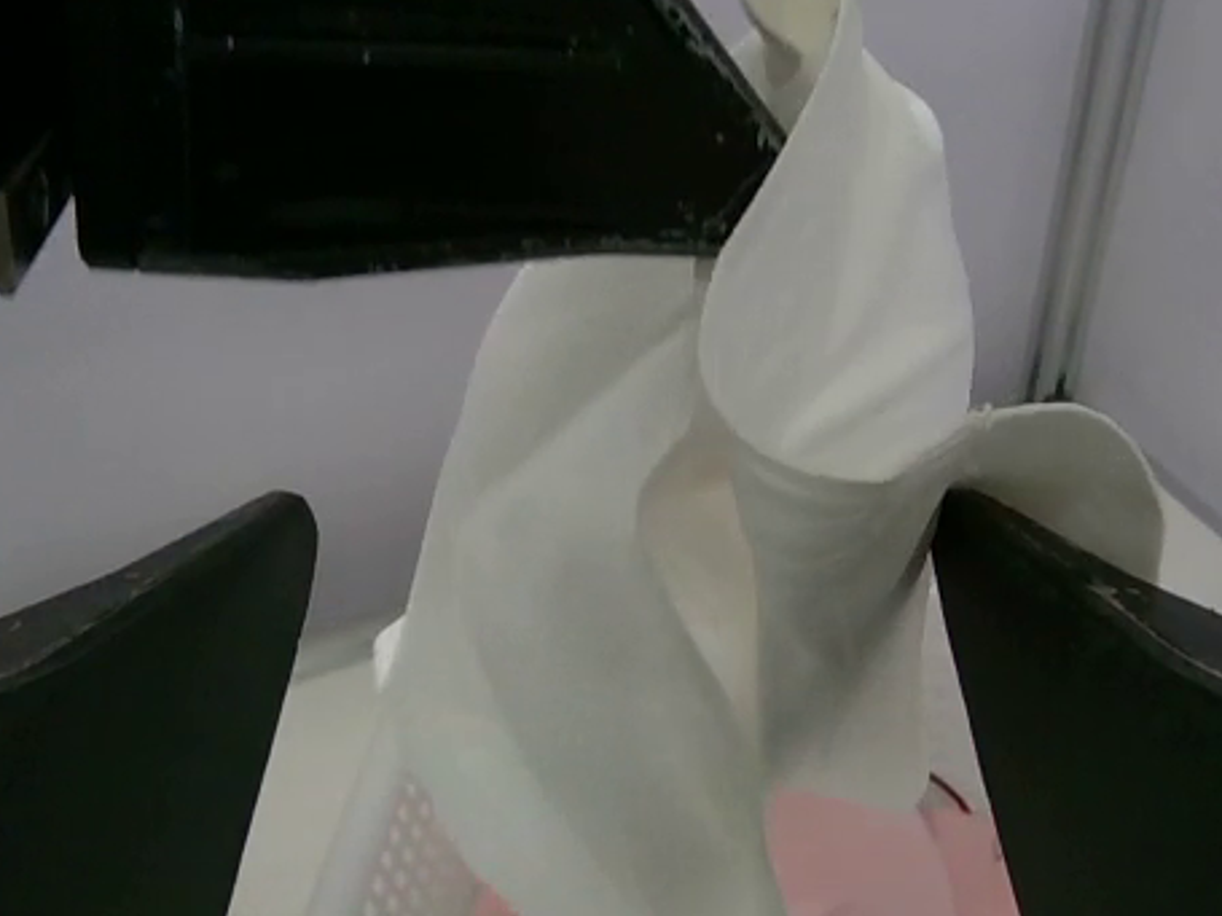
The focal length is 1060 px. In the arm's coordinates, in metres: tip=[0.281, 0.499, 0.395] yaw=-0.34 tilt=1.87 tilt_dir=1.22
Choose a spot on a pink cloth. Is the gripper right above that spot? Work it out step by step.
Pink cloth: pixel (901, 903)
Where the gripper would land: (620, 519)
Gap right in the picture: about 0.095 m
Gap up in the picture: about 0.110 m, after correcting for the viewing angle (in raw pixels, the point is below the landing spot)
Picture right, in the arm's axes = (cos(yaw), sin(yaw)) = (cos(-0.34), sin(-0.34)) = (0.943, -0.333)
Picture up, in the arm's axes = (-sin(yaw), cos(yaw)) = (0.333, 0.943)
Move = gap right * picture right + gap up * picture up = 0.095 * (0.943, -0.333) + 0.110 * (0.333, 0.943) = (0.126, 0.072) m
Goal = tip + move = (0.281, 0.499) + (0.126, 0.072) = (0.407, 0.571) m
Length of the move = sqrt(0.126^2 + 0.072^2) = 0.145 m
Lined up (within 0.02 m)? 0.145 >= 0.02, so no
